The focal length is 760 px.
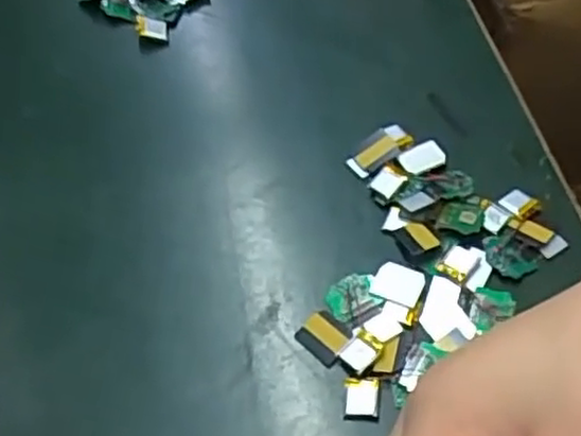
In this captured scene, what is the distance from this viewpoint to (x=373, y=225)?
0.363 metres

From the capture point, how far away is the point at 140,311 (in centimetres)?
35.3

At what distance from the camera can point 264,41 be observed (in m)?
0.441

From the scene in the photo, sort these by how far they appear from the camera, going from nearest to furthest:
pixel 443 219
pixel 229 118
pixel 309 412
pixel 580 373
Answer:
pixel 580 373 < pixel 309 412 < pixel 443 219 < pixel 229 118

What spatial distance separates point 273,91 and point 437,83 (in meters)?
0.088

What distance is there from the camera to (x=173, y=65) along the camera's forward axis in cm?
43.7

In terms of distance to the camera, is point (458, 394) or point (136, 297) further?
point (136, 297)

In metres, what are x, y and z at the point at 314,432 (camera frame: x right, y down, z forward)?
(0.010, 0.087, 0.304)

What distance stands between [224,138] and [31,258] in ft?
0.354

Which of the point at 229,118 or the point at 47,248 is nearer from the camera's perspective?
the point at 47,248

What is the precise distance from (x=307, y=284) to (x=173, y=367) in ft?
0.222

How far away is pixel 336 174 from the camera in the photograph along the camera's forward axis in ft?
1.260

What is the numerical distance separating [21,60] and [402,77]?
20.2 cm

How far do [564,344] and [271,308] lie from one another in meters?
0.154

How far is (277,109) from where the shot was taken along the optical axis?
16.25 inches

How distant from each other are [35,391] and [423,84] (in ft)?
0.800

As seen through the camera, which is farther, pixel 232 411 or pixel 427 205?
pixel 427 205

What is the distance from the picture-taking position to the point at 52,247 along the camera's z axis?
1.235ft

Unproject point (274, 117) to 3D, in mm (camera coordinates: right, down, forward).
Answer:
(-7, -51, 409)

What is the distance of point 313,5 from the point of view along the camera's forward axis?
18.21 inches

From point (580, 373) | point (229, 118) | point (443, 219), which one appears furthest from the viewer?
point (229, 118)

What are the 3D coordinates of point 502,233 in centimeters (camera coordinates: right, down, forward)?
(10.0, 0.7, 35.2)

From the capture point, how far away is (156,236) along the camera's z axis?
0.376 metres
